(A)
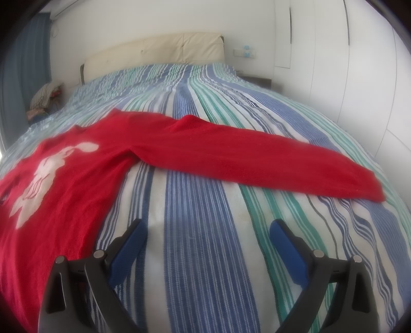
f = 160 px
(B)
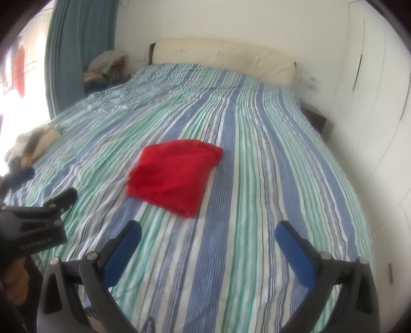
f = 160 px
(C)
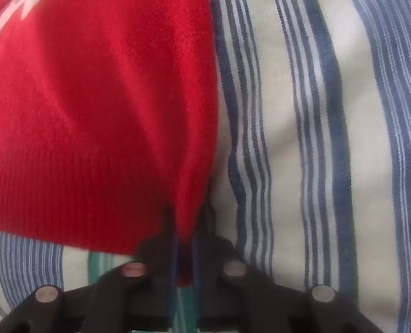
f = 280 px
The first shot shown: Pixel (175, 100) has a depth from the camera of 361 millimetres.
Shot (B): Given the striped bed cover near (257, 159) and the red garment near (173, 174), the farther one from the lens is the striped bed cover.
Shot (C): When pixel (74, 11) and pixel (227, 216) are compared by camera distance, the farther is pixel (74, 11).
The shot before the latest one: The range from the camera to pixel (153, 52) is 1385 millimetres.
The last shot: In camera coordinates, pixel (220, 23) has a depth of 101 millimetres.
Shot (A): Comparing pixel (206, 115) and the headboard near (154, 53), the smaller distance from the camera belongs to pixel (206, 115).
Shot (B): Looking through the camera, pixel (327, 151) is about 615 millimetres away.
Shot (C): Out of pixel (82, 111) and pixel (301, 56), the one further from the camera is pixel (82, 111).
